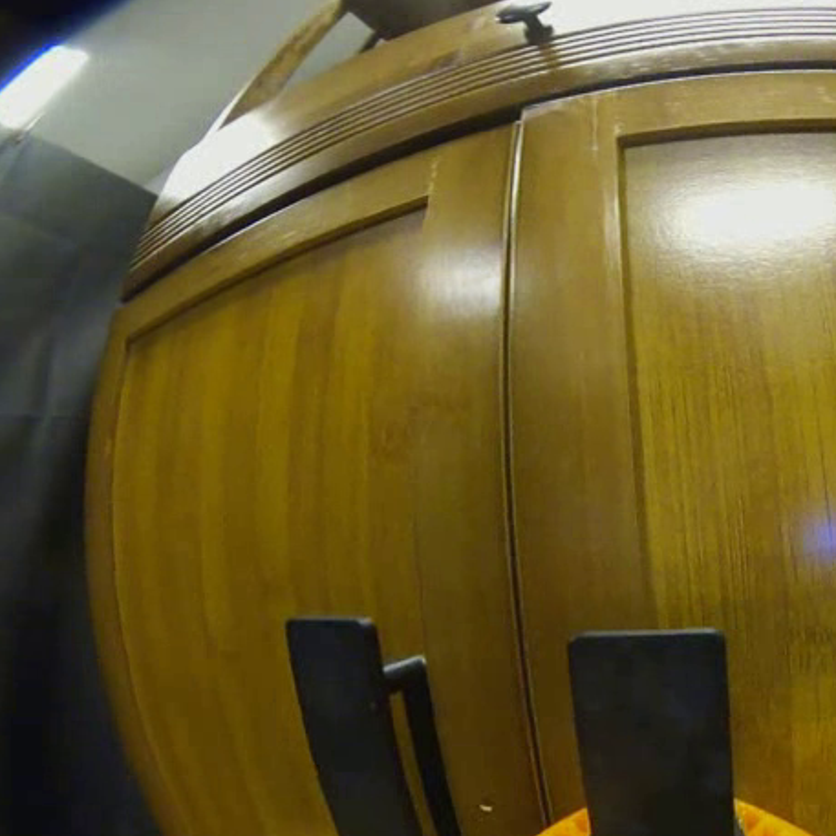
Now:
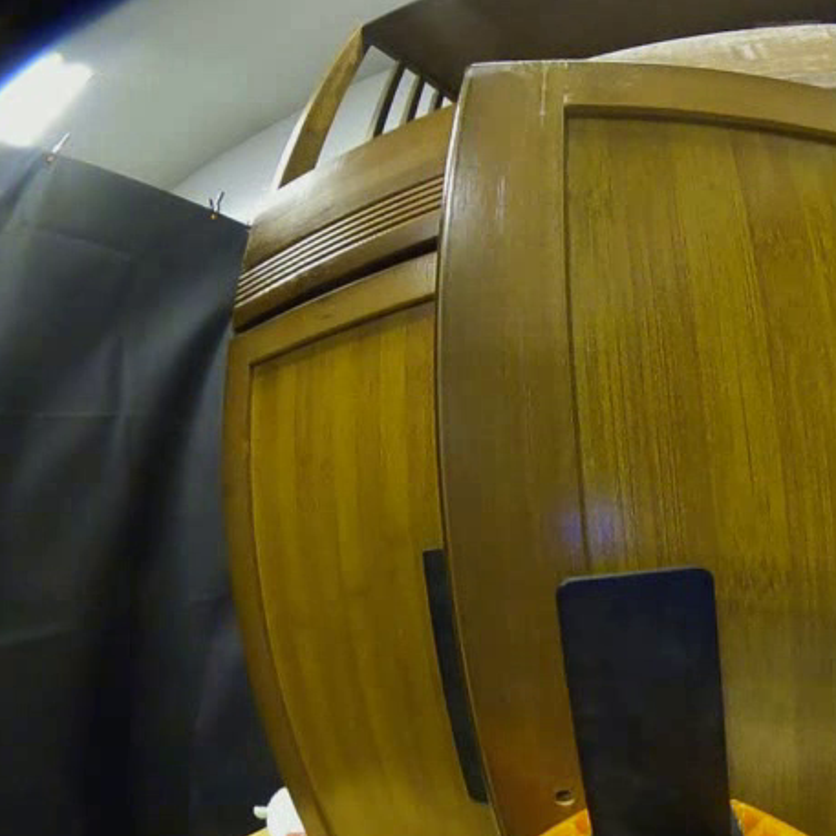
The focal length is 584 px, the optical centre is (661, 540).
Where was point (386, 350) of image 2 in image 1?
[276, 311]
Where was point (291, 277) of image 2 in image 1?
[188, 230]
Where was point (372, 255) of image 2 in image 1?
[278, 190]
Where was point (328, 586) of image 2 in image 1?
[192, 641]
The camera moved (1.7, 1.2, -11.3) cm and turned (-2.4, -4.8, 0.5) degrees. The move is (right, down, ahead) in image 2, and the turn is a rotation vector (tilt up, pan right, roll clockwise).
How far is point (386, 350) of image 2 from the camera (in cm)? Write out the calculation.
Same point in image 1: (276, 311)
Lens distortion: too large to triangulate
Estimated depth ≈ 31.2 cm
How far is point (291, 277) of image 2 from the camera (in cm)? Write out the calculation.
Same point in image 1: (188, 230)
Lens distortion: too large to triangulate
Estimated depth ≈ 33.4 cm
